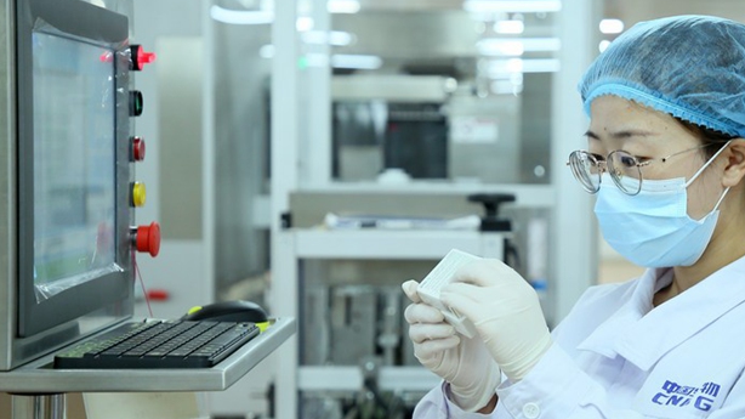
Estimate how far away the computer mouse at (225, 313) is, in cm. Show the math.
Opposite edges: (182, 316), (267, 320)
Real size ≈ 10.9 cm
Apparent size = √((267 - 182)² + (320 - 316)²) = 85 px
Focal length ≈ 1040 px
Distance from the camera = focal length × real size / apparent size = 1040 × 10.9 / 85 = 133.4 cm
